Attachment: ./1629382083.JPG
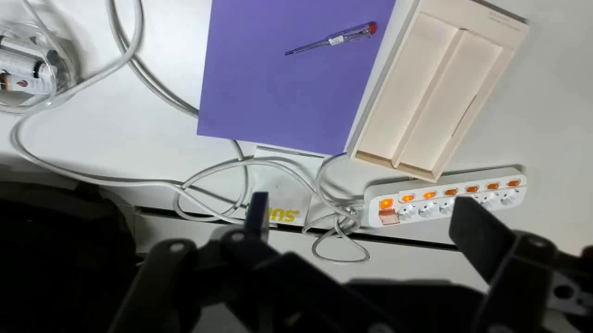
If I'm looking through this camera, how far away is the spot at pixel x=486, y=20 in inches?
20.0 inches
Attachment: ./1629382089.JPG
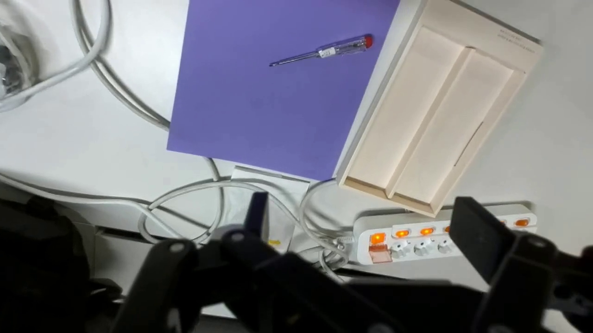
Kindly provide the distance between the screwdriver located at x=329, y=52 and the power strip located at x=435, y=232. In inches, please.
14.1 inches
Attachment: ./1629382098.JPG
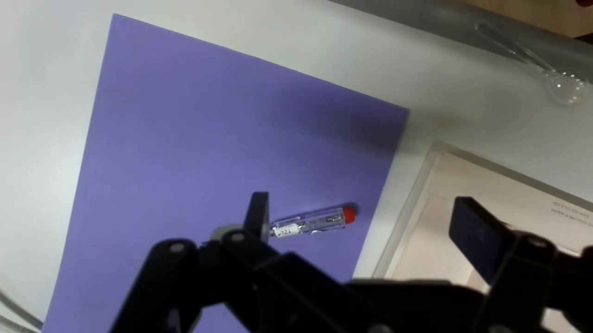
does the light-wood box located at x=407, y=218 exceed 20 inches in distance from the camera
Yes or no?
No
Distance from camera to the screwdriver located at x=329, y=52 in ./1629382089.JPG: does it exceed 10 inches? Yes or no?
Yes
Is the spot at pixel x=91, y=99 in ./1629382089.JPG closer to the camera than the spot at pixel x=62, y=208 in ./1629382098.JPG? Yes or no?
No
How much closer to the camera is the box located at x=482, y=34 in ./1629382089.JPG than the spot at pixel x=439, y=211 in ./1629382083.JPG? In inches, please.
9.0 inches
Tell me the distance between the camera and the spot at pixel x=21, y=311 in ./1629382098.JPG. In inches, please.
12.3 inches
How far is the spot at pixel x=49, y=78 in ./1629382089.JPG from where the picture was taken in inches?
17.7 inches
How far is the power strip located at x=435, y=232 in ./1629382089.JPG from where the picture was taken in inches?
23.2 inches
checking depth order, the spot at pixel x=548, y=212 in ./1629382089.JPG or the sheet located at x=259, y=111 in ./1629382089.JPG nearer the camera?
The sheet located at x=259, y=111 in ./1629382089.JPG
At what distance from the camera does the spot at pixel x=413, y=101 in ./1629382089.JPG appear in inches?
19.7 inches
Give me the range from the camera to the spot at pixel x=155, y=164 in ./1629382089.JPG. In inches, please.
20.5 inches
